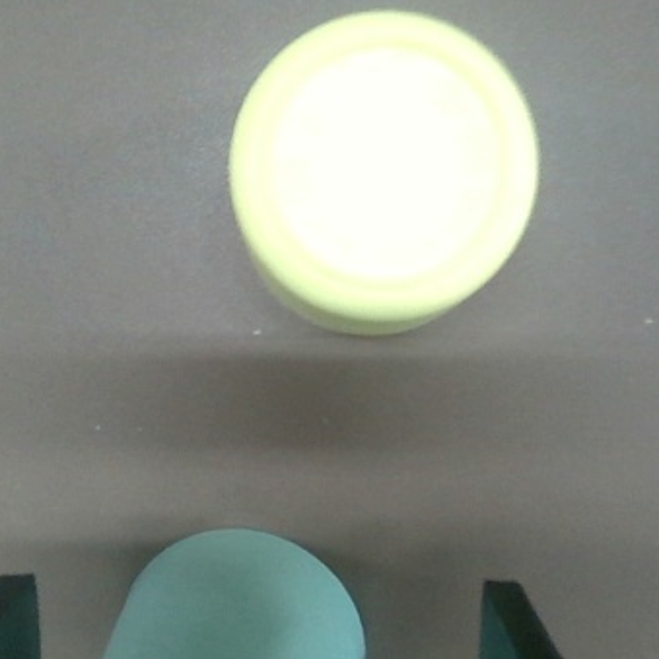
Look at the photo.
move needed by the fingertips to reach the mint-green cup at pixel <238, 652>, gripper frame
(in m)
0.007 left, 0.014 down, 0.003 forward

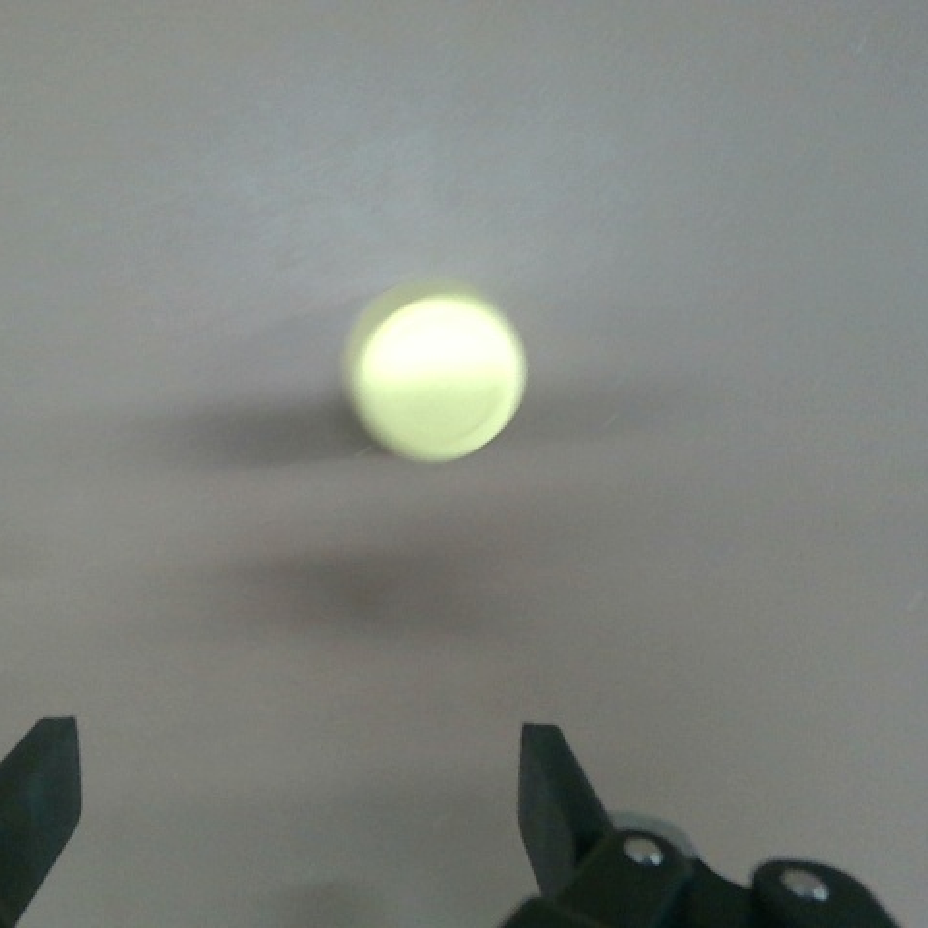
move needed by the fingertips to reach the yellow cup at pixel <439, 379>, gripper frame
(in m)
0.040 right, 0.078 up, 0.104 forward

